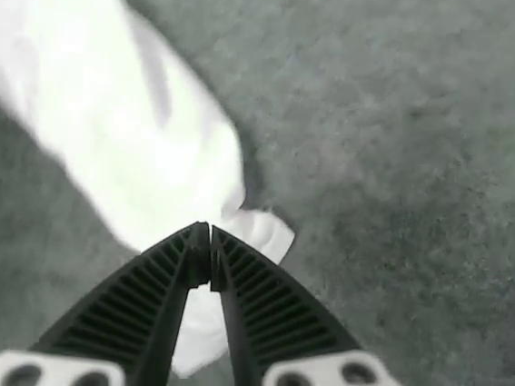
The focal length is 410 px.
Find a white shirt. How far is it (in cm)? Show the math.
Position in the image: (120, 123)
Endpoints: (54, 157), (170, 47)
Apparent size = sqrt((170 - 54)^2 + (157 - 47)^2) = 160 px
True size ≈ 9.8 cm
Distance = focal length * true size / apparent size = 410 * 9.8 / 160 = 25.1 cm
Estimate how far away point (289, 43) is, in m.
0.280
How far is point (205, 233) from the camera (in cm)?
12.6
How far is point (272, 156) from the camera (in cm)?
25.9
